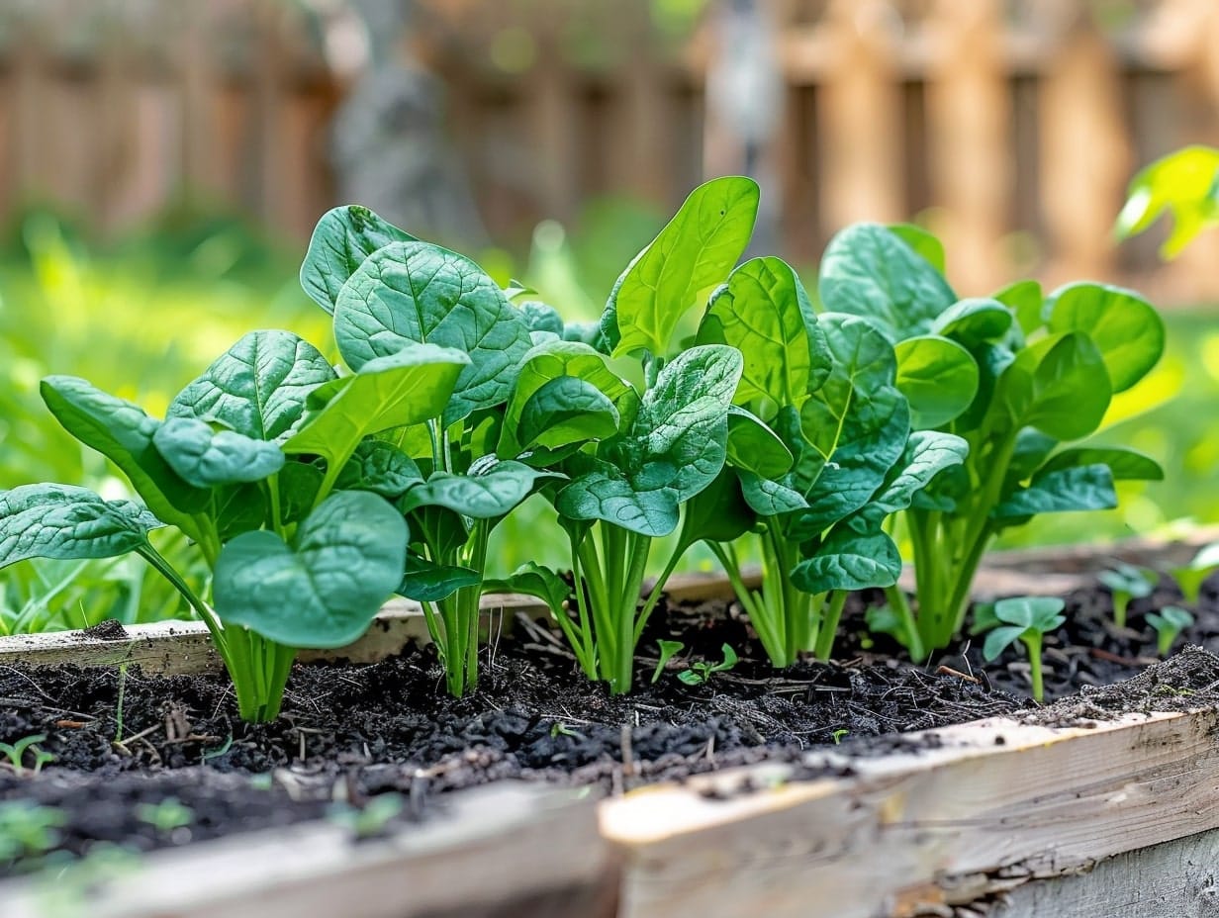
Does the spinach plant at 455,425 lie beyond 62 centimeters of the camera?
yes
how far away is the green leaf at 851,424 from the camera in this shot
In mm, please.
946 millimeters
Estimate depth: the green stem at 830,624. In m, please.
0.98 meters
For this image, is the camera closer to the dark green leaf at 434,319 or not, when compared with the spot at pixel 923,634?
yes
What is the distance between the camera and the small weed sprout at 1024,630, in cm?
97 centimeters
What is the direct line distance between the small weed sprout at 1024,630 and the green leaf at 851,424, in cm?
14 centimeters
